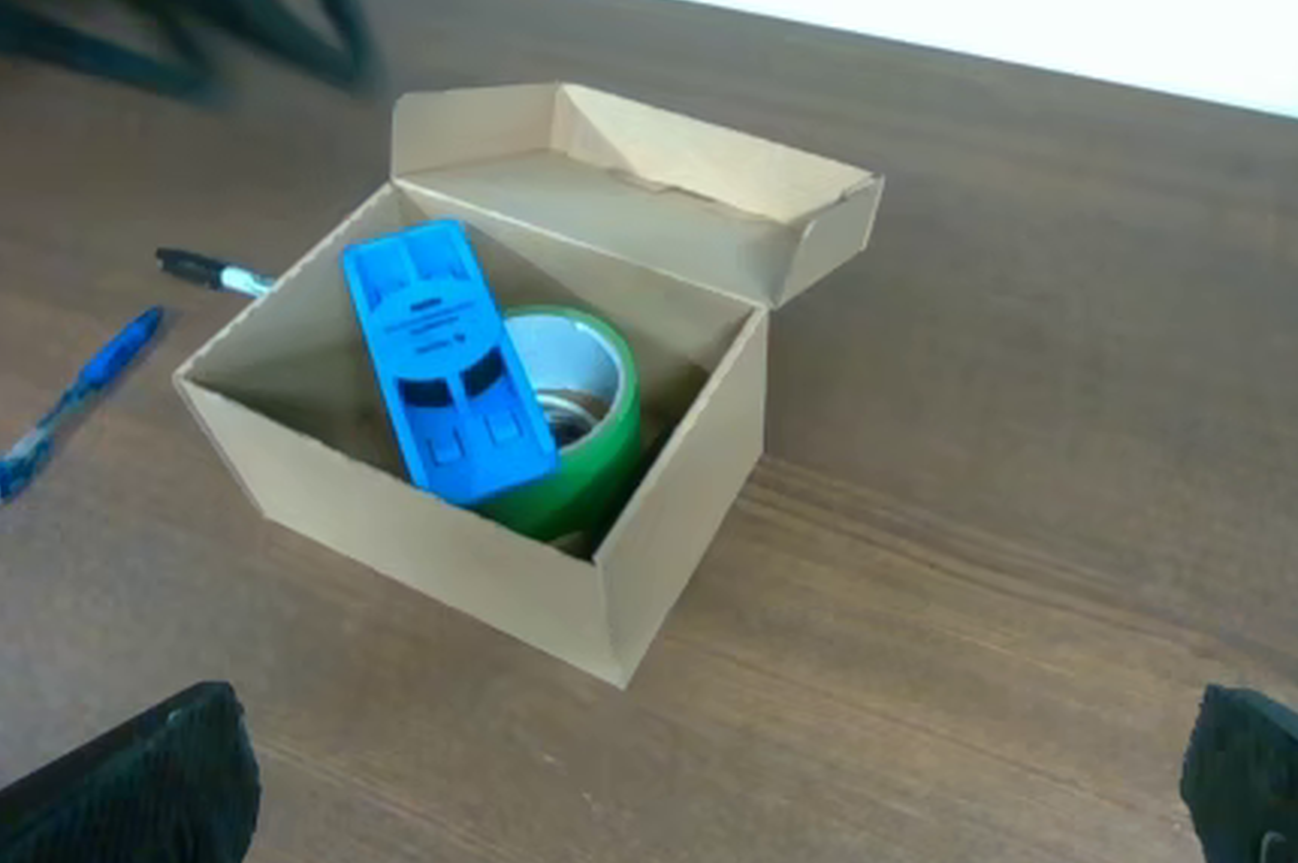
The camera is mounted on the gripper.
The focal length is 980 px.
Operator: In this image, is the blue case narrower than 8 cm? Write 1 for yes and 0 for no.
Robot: 1
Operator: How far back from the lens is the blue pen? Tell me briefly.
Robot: Roughly 46.6 cm.
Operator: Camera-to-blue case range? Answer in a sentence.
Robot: Its depth is about 37.3 cm.
